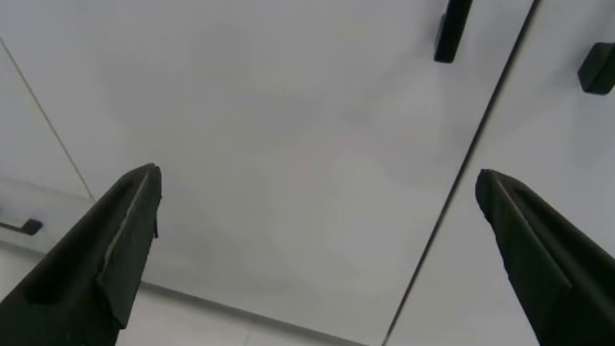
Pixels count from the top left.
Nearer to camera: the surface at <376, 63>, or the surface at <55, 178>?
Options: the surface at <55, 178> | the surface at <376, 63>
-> the surface at <376, 63>
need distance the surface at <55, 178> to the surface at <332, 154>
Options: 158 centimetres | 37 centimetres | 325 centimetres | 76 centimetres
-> 37 centimetres
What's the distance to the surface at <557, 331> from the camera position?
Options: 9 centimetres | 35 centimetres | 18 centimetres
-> 9 centimetres
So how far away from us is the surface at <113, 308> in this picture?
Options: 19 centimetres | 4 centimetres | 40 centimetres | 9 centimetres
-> 9 centimetres
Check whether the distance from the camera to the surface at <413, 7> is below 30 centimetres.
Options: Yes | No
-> Yes
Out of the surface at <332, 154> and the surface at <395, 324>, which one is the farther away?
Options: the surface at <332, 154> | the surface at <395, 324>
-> the surface at <395, 324>
